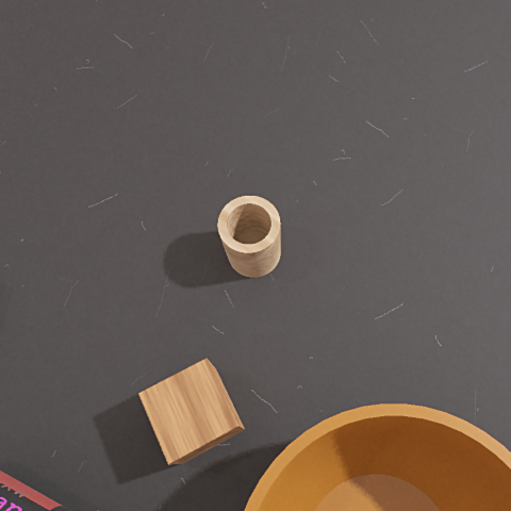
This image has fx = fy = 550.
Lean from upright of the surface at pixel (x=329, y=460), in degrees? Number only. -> 34
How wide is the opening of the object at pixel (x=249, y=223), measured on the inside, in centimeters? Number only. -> 2.2
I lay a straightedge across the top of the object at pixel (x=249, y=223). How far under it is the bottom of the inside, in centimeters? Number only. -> 3.5
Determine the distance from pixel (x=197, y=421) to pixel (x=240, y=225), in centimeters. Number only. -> 10.5
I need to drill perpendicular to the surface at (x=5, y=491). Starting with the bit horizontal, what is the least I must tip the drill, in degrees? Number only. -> 23
